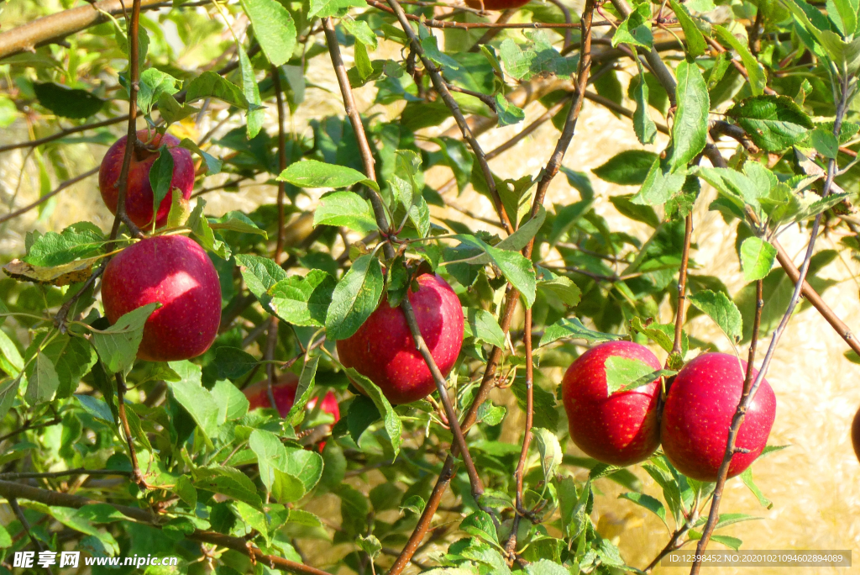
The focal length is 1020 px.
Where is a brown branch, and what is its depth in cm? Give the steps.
Position in the image: (391, 251)
Opposite edges: (329, 17), (474, 496)
Size in pixels = √((474 − 329)² + (496 − 17)²) = 500 px
True size ≈ 29.2 cm
Depth = focal length × true size / size in pixels = 1020 × 29.2 / 500 = 59.6 cm
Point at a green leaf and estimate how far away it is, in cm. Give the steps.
Position in the image: (689, 115)
Opposite edges: (679, 187), (694, 63)
Size in pixels = √((694 − 679)² + (187 − 63)²) = 125 px
True size ≈ 7.7 cm
Depth = focal length × true size / size in pixels = 1020 × 7.7 / 125 = 62.8 cm
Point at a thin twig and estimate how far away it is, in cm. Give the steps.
Position in the image: (128, 432)
Opposite edges: (116, 373), (140, 490)
Size in pixels = √((140 − 116)² + (490 − 373)²) = 119 px
True size ≈ 7.6 cm
Depth = focal length × true size / size in pixels = 1020 × 7.6 / 119 = 65.1 cm
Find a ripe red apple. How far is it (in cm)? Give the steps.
Position in the image: (397, 343)
Opposite edges: (368, 377), (456, 296)
Size in pixels = √((456 − 368)² + (377 − 296)²) = 120 px
True size ≈ 7.1 cm
Depth = focal length × true size / size in pixels = 1020 × 7.1 / 120 = 60.4 cm
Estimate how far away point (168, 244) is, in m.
0.64
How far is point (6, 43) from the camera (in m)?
0.76
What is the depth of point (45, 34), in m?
0.78
